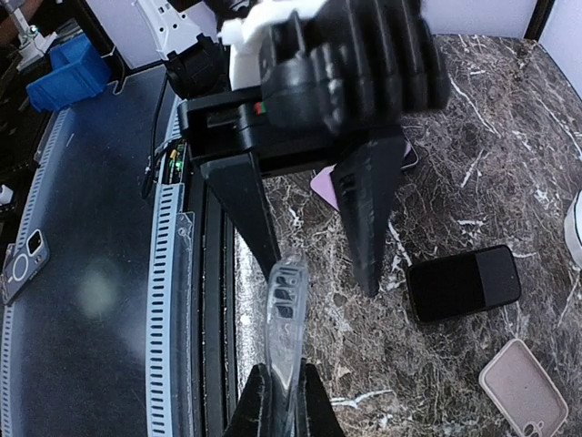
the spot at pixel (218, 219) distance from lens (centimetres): 43
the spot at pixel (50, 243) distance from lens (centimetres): 47
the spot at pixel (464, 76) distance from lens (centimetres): 46
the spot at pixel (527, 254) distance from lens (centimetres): 33
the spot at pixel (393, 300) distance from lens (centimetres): 34
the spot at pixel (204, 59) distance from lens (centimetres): 38
